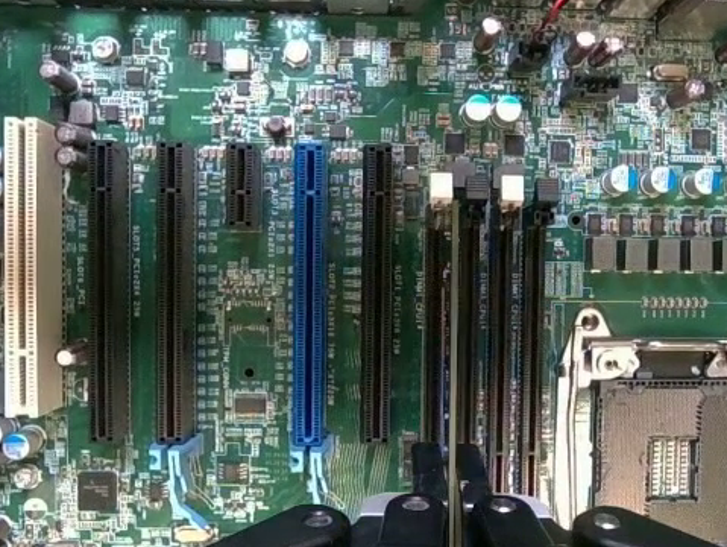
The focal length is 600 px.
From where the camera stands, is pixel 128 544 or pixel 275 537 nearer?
pixel 275 537

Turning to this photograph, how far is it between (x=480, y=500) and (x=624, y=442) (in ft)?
0.302

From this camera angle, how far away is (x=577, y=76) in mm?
179

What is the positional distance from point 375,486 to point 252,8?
0.155 metres

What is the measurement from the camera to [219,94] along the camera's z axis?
0.190 m

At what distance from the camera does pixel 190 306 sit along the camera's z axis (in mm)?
186

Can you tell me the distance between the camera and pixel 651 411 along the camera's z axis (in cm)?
18.4

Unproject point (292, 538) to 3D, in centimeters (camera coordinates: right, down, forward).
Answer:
(-1.2, 4.3, 9.6)

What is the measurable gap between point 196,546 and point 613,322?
150 mm

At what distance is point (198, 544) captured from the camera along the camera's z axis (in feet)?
0.618

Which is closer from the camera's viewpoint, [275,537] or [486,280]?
[275,537]

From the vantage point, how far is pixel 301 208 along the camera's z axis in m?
0.181

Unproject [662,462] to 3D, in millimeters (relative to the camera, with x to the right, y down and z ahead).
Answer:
(96, 61, 184)

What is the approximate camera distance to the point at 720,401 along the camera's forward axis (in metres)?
0.183

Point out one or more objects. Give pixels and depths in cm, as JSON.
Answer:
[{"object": "ram", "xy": [454, 333], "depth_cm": 17.8}, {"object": "green board", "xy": [251, 301], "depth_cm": 18.9}, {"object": "square chip socket", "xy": [674, 444], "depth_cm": 18.4}]

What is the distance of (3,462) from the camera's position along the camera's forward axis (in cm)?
18.4

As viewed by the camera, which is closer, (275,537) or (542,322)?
(275,537)

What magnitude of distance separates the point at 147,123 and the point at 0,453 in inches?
4.30
